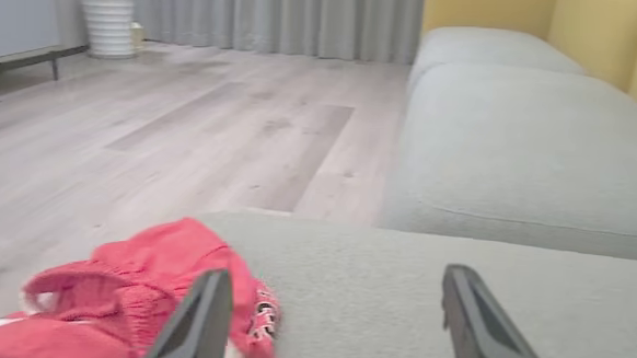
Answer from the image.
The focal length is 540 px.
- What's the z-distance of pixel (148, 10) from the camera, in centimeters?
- From where the picture was taken, pixel (148, 10) is about 407.7 centimeters away.
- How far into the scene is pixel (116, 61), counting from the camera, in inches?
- Measured from the camera, pixel (116, 61) is 129.9 inches away.
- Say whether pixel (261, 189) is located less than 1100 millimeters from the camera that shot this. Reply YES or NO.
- NO
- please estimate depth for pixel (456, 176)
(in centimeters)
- Pixel (456, 176) appears at a camera distance of 71.8 centimeters.
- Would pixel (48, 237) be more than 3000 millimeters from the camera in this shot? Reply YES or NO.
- NO
